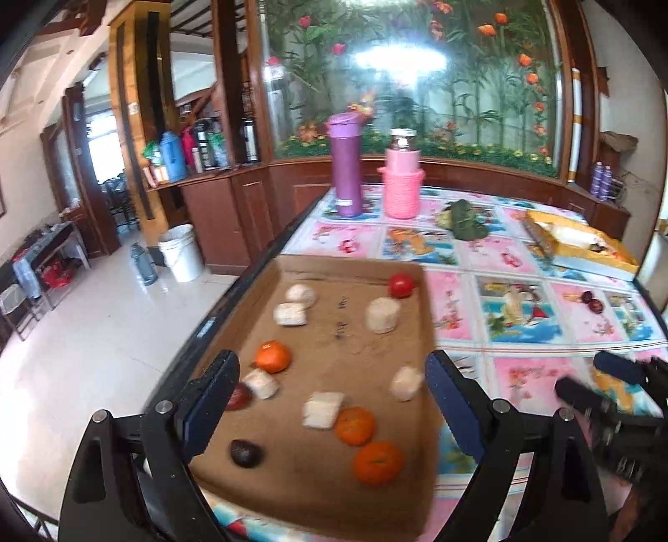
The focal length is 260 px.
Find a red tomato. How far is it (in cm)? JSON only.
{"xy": [402, 284], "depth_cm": 31.0}
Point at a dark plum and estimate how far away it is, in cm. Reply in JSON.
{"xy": [246, 452], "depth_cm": 15.8}
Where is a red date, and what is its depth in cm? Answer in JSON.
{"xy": [240, 396], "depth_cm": 20.0}
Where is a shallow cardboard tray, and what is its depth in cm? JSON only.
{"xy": [292, 267], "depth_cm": 36.3}
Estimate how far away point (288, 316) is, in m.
0.280
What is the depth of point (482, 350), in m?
0.242
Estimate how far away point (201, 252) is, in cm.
182.0
